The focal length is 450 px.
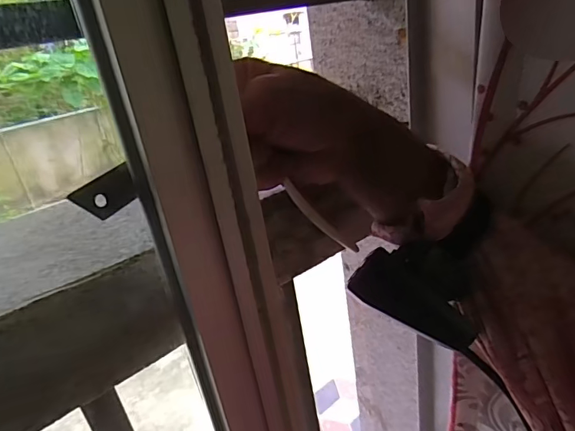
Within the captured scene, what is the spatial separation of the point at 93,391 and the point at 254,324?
0.087 metres

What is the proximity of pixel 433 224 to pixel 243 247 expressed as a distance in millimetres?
100

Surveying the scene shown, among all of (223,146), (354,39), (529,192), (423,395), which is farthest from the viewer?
(423,395)

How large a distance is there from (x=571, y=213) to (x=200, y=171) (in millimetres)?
206

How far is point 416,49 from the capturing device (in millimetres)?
316

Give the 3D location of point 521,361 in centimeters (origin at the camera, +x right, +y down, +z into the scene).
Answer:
(12.4, 7.8, 23.3)

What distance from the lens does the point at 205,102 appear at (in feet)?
0.632

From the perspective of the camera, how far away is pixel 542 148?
246 millimetres

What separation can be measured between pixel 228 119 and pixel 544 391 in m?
0.210

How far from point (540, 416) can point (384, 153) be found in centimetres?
16.7

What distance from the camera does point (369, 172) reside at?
0.271 metres

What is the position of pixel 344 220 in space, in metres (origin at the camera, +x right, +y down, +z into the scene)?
(0.040, 0.003, 0.316)

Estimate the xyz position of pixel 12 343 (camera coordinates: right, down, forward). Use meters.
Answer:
(-0.124, 0.058, 0.212)

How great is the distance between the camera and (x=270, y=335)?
0.818ft

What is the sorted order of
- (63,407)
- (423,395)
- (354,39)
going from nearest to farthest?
(63,407) < (354,39) < (423,395)

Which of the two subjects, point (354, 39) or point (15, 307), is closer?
point (15, 307)

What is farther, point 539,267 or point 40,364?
point 539,267

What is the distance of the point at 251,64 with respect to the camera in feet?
0.841

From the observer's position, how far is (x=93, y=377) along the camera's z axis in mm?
235

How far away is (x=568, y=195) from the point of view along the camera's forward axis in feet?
0.806

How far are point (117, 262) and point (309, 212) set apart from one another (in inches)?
4.63

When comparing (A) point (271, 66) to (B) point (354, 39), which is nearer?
(A) point (271, 66)

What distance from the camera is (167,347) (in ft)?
0.846
